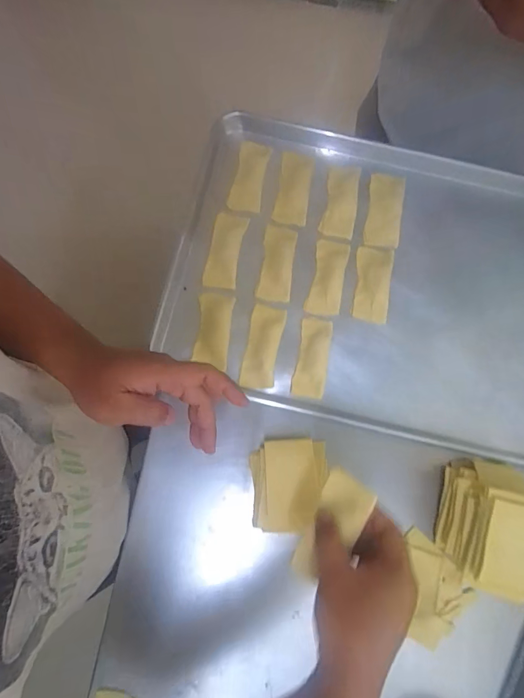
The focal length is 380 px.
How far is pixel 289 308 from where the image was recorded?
0.531 m

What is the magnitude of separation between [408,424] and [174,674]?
42.3 centimetres

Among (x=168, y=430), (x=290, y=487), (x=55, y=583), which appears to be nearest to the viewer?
(x=55, y=583)

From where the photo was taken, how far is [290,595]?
47.7 cm

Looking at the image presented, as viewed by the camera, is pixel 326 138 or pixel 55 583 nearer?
pixel 55 583

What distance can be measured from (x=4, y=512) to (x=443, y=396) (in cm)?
50.2

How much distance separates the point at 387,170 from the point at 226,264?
0.932 ft

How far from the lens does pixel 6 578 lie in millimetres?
250

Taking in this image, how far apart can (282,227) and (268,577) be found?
48.0cm

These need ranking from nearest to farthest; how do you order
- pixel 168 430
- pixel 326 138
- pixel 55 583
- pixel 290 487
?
1. pixel 55 583
2. pixel 290 487
3. pixel 168 430
4. pixel 326 138

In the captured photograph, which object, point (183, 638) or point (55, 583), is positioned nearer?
point (55, 583)

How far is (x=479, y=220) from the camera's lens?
56.9 centimetres

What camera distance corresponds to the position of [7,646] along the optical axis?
0.773ft

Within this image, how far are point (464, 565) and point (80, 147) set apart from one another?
1.955 metres

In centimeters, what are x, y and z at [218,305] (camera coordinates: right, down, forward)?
(-5.9, -5.9, 52.5)

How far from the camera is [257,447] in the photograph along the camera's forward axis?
1.618 ft

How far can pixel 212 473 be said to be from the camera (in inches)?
19.77

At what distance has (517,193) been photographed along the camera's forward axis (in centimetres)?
56.4

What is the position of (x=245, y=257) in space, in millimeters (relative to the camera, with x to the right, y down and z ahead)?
(-26, -138, 578)

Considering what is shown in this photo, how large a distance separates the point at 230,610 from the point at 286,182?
576mm

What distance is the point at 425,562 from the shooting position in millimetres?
472

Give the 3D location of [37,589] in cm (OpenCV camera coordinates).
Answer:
(-16.6, 17.7, 28.1)
